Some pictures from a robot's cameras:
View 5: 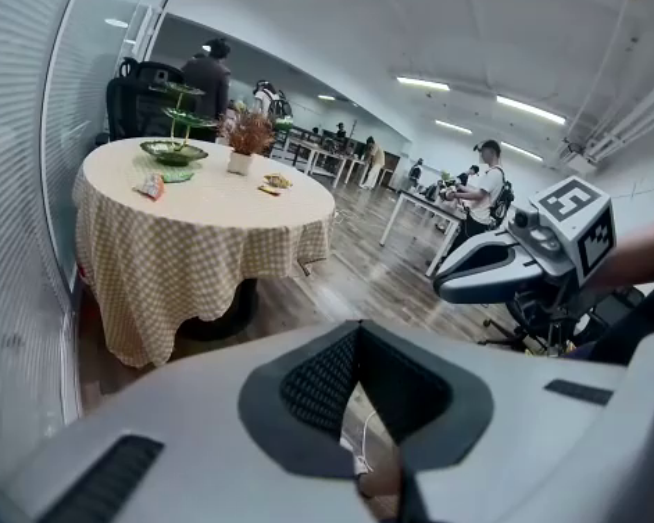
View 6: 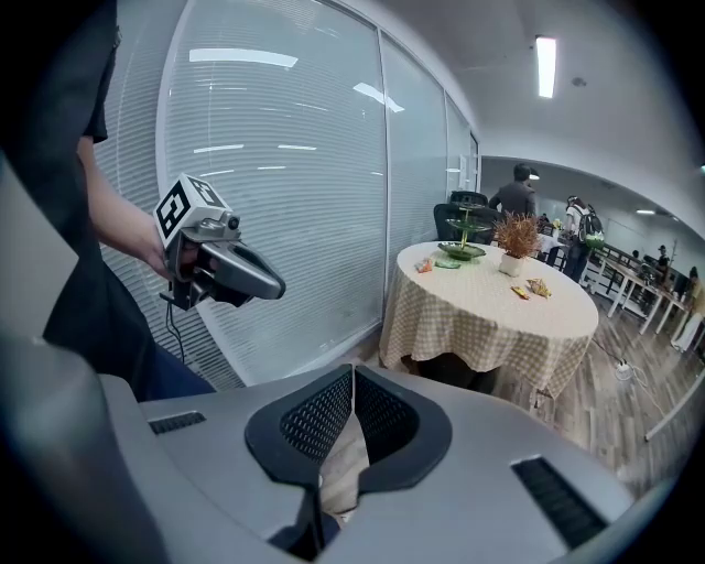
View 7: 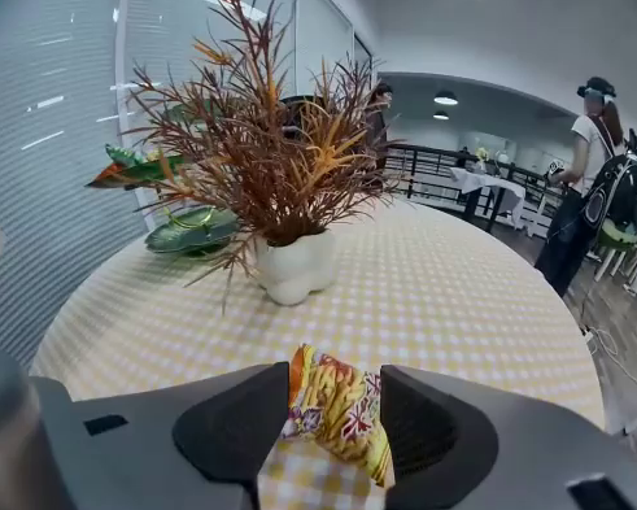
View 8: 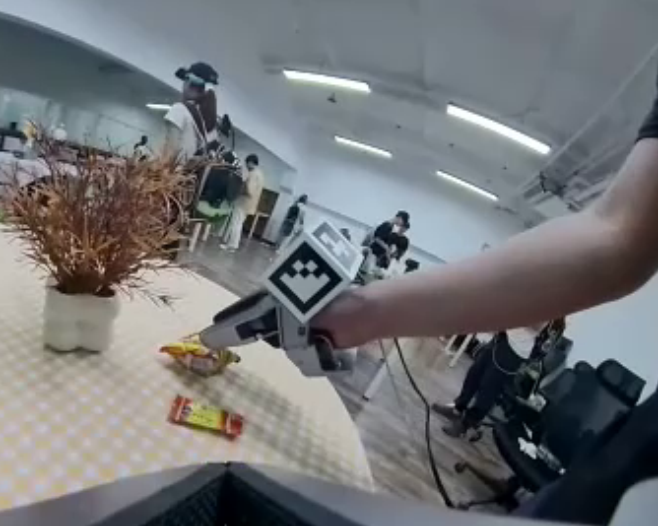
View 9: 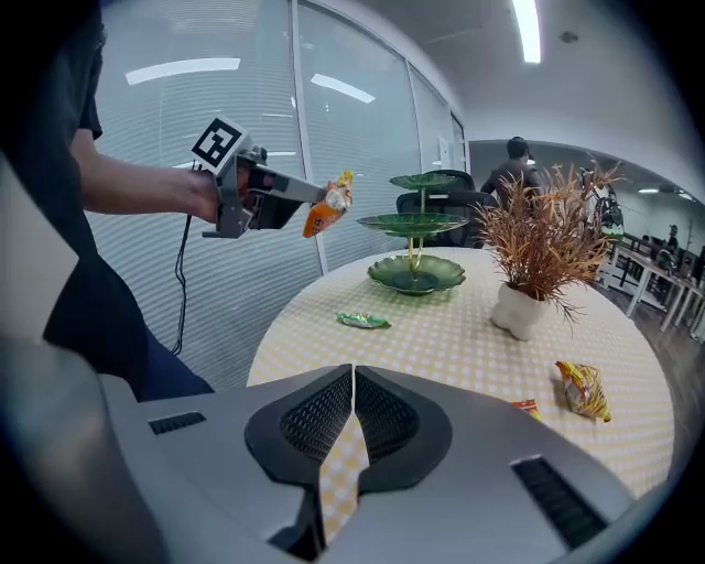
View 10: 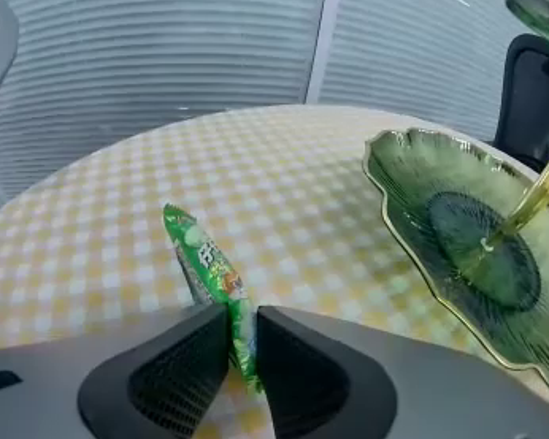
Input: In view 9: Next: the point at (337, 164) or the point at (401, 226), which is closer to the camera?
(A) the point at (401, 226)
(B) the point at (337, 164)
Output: (A) the point at (401, 226)
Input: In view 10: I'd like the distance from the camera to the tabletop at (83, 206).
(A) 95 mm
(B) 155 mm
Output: (B) 155 mm
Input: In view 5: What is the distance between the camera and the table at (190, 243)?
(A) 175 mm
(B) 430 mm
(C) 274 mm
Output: (B) 430 mm
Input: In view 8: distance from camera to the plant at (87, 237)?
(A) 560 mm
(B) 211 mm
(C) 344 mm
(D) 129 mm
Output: (B) 211 mm
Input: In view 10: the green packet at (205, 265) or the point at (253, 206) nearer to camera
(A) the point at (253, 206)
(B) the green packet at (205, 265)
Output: (B) the green packet at (205, 265)
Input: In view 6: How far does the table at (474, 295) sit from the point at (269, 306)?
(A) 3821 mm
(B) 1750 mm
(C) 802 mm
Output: (C) 802 mm
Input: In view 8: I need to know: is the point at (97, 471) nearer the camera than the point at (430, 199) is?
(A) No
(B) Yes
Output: (B) Yes
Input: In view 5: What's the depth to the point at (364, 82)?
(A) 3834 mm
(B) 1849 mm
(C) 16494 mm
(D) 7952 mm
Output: (A) 3834 mm
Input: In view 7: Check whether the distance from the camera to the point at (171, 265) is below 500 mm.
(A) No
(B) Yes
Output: (B) Yes
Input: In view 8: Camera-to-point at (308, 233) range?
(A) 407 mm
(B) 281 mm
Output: (B) 281 mm
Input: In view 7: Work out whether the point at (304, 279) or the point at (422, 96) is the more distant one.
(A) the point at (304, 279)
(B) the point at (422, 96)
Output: (B) the point at (422, 96)
